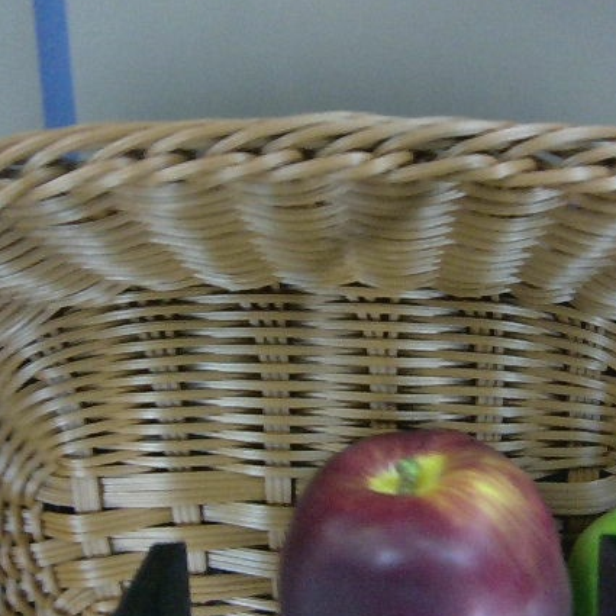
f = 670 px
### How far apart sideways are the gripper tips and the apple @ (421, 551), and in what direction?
About 0.8 cm to the right.

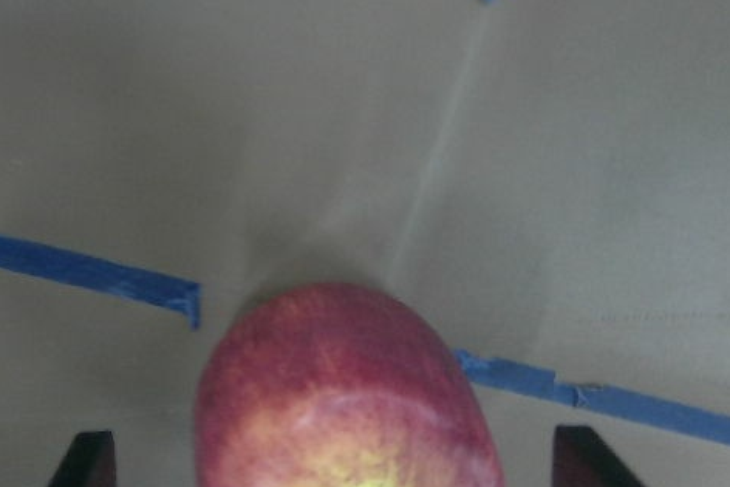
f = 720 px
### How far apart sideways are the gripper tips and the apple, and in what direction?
About 0.2 cm to the right.

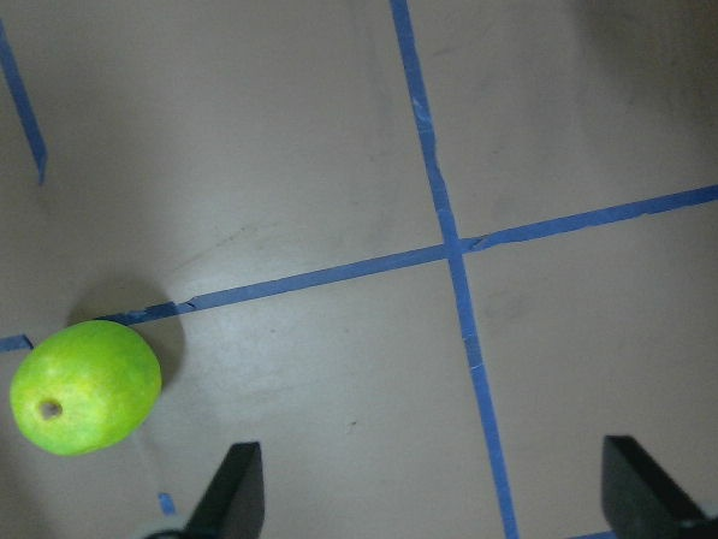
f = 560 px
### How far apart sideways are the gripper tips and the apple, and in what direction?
About 18.8 cm to the left.

